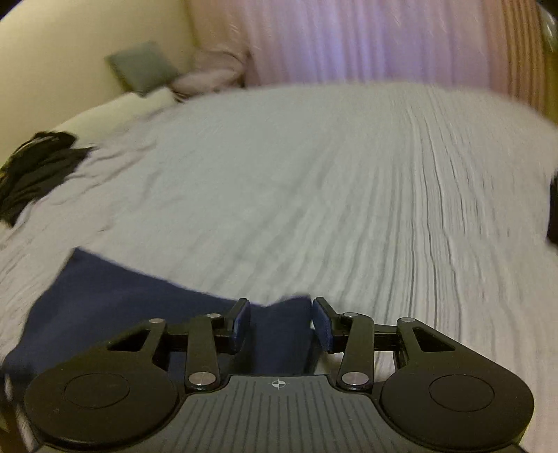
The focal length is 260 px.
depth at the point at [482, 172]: 0.303 m
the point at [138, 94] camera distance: 1.314 m
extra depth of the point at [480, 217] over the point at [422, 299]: 0.053 m
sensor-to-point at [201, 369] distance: 0.062 m
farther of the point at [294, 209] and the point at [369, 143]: the point at [369, 143]
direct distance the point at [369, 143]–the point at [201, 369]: 0.465 m
